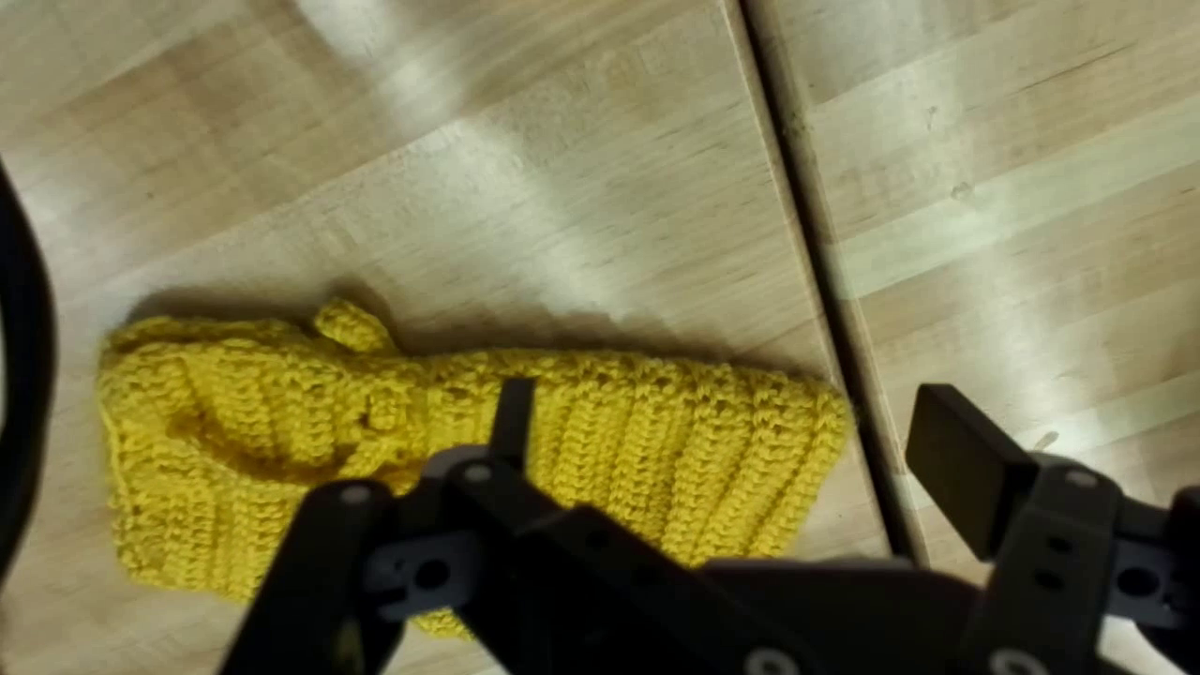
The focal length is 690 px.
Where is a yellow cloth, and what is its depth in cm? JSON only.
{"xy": [620, 451], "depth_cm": 27.3}
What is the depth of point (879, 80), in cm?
22.3
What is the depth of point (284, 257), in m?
0.234
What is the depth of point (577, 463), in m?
0.270
